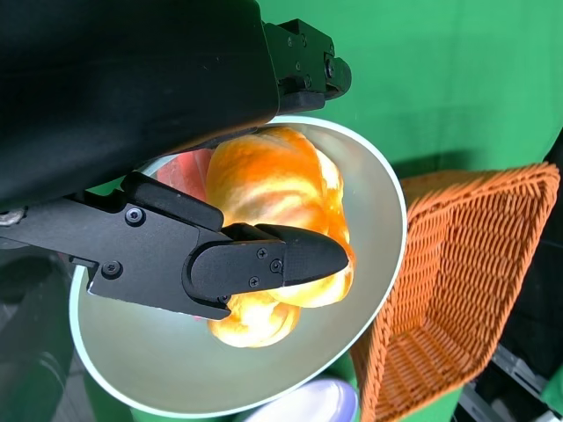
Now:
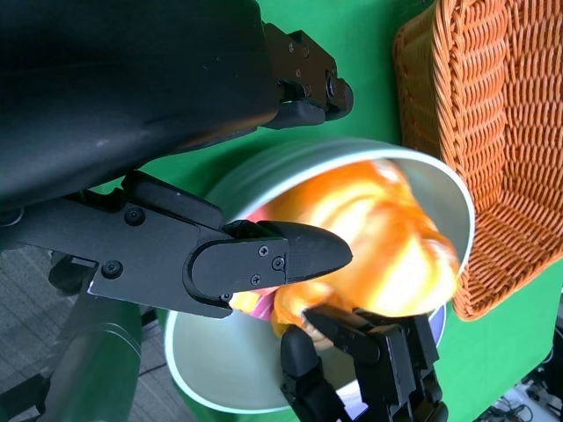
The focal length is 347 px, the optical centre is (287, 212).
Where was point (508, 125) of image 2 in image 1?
[439, 271]
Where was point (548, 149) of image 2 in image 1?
[465, 299]
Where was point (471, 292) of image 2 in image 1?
[377, 406]
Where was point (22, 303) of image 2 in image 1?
out of view
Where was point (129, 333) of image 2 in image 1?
[59, 365]
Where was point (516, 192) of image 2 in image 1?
[435, 322]
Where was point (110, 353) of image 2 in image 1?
[36, 386]
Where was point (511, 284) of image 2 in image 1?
[411, 405]
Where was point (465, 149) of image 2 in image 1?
[402, 285]
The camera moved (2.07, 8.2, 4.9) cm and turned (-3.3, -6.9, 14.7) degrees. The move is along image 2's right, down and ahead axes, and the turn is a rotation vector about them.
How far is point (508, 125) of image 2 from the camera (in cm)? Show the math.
In image 1: (439, 271)
Lens distortion: small
With the camera's turn undone = (439, 271) rotated by (3.3, 6.9, -14.7) degrees = (499, 206)
Disparity in y = 206 - 125 = 81 px
Pixels from centre = 206 - 212 = -6 px
Depth = (focal length × move down - pixels from centre × move ahead) / disparity = (347 × 8.2 - (-6) × 4.9) / 81 = (2845.4 - (-29.4)) / 81 = 2874.8 / 81 = 35.5 cm
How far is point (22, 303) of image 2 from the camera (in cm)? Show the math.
In image 1: out of view, so can't triangulate
Estimated depth ≈ 88.8 cm
